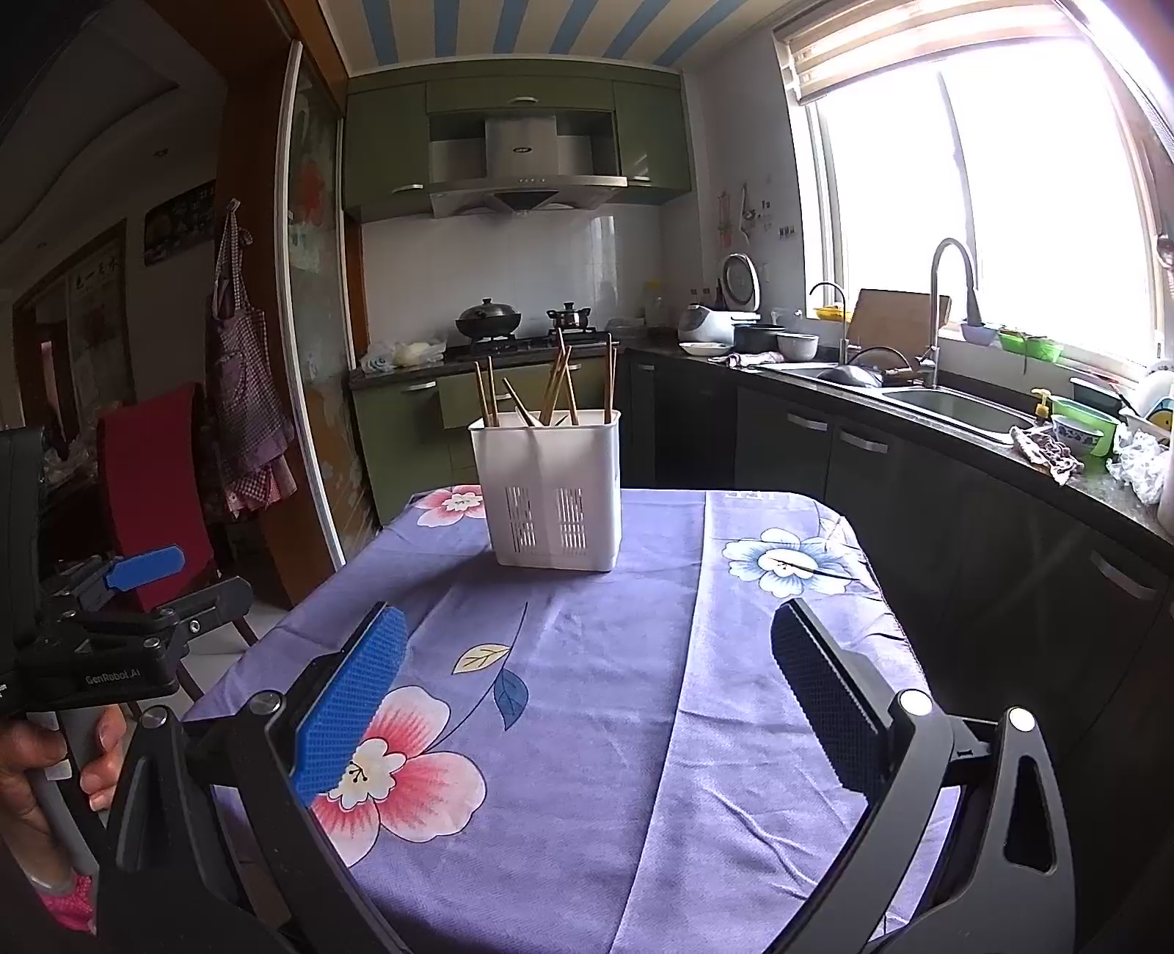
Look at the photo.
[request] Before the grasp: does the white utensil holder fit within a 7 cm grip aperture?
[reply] nope
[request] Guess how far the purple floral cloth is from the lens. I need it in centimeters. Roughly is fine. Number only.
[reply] 25
